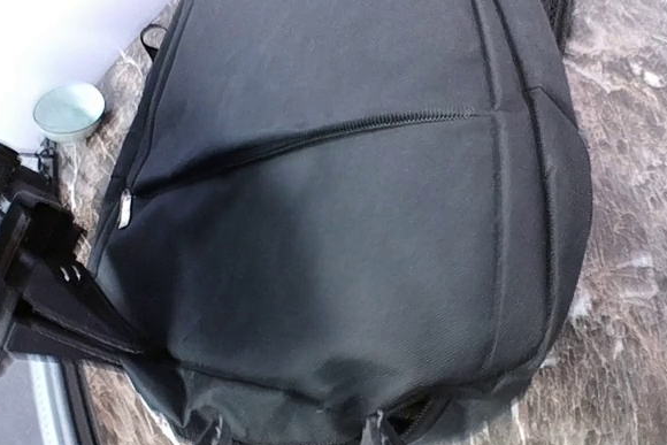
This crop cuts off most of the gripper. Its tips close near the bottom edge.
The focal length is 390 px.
lateral gap from the gripper to the bag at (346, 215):
1.9 cm right
fingertip plane to the bag:
8.5 cm
Hand cam up/down from the gripper axis for the bag:
Up
